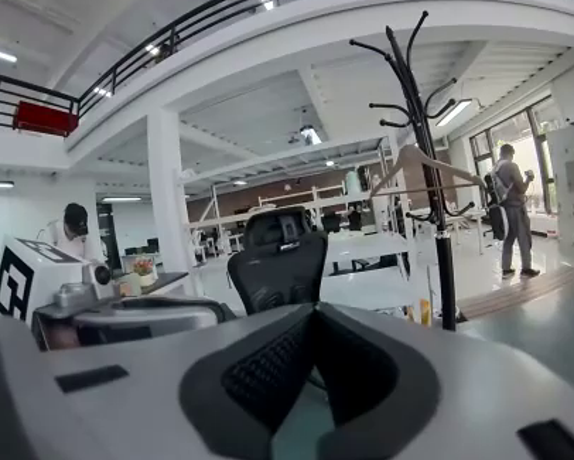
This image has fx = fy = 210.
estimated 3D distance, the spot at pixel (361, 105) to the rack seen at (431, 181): 308 cm.
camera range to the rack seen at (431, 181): 58 cm.
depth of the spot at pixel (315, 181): 517 cm.
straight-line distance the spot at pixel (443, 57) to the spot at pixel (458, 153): 342 cm.
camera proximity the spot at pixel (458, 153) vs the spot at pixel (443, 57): The spot at pixel (443, 57).
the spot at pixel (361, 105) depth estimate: 293 cm.
